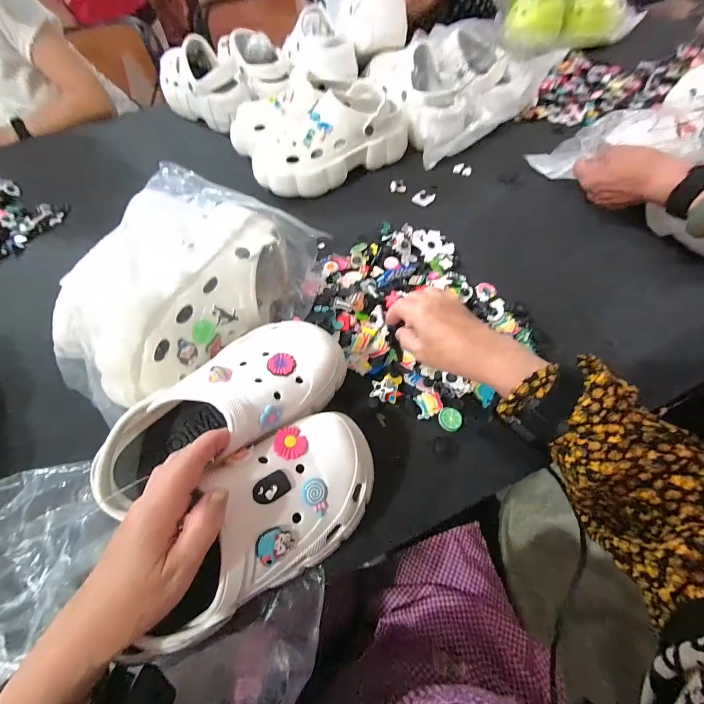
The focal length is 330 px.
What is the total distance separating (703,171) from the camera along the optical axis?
0.34 m

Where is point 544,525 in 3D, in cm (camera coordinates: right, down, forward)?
(33.3, 30.0, 57.2)

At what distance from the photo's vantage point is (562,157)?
0.53m

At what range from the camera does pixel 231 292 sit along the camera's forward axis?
36.9cm

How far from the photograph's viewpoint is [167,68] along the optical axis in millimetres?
674

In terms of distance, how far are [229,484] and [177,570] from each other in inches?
2.37

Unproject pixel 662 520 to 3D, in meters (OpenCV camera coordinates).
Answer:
(0.230, 0.125, 0.245)

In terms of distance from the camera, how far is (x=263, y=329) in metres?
0.35

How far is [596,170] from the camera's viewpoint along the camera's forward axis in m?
0.42

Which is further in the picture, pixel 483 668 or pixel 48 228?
pixel 48 228

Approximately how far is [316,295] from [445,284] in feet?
0.58

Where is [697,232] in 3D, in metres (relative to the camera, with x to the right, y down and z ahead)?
(0.376, -0.130, 0.360)

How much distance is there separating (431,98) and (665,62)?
26.46 inches

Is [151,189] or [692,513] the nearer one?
[692,513]

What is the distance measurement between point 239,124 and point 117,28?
1226mm

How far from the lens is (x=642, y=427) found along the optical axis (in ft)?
0.82

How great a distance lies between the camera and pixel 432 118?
57.0 centimetres

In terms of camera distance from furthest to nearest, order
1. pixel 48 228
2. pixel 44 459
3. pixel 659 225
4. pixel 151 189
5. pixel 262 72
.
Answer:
1. pixel 262 72
2. pixel 48 228
3. pixel 659 225
4. pixel 151 189
5. pixel 44 459

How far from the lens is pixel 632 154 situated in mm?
406

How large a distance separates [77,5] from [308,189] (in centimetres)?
144.4

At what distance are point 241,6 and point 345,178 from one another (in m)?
1.98

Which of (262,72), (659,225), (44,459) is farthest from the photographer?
(262,72)

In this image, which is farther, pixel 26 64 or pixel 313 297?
pixel 26 64
